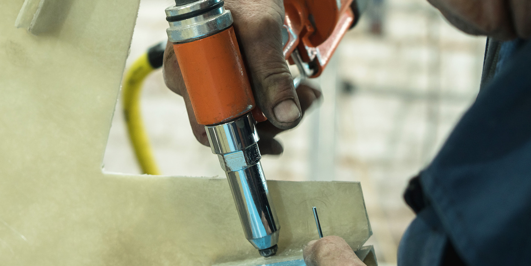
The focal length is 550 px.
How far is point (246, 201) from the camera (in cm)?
33.1
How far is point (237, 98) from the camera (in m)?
0.311
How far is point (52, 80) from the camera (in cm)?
38.1
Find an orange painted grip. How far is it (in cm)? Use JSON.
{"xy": [215, 77], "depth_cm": 30.5}
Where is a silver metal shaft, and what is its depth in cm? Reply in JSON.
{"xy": [246, 180], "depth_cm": 32.9}
